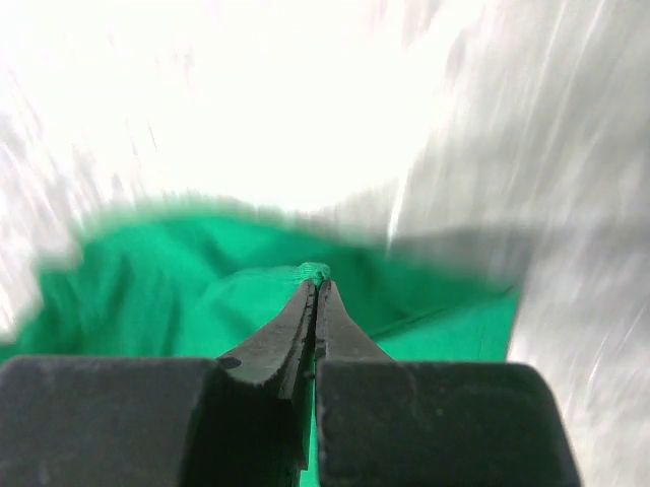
> how far between the spot at pixel (333, 73) and the spot at pixel (411, 269)
A. 7.1 cm B. 13.8 cm
B
> Determine whether the spot at pixel (101, 348) is positioned farther from the camera than the spot at pixel (411, 269).
A. No B. Yes
B
> The spot at pixel (336, 248) is how far from the spot at pixel (387, 93)?
A. 10.7 cm B. 7.1 cm
A
> depth of the spot at pixel (336, 248)
A. 28.2 cm B. 109.0 cm C. 214.5 cm D. 55.4 cm
A
> the depth at the spot at pixel (387, 93)?
A. 10.4 cm B. 24.9 cm C. 16.1 cm
B
> Based on this photo, what's the distance between the spot at pixel (466, 143) and the spot at pixel (101, 348)?
A. 22.0 cm B. 33.2 cm C. 14.5 cm
B
> Could you estimate how far the spot at pixel (333, 73) is from the camera?
A. 17.4 cm B. 25.8 cm C. 38.4 cm D. 11.7 cm
B
> Camera distance of the spot at pixel (466, 143)?
A. 14.0 cm B. 69.1 cm C. 40.6 cm D. 23.8 cm
D
